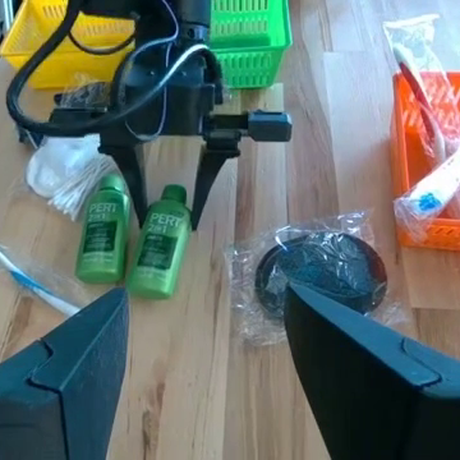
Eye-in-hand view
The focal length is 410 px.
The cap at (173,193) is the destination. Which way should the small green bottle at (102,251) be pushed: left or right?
right

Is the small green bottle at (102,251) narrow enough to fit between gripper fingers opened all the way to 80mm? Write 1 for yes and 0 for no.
1

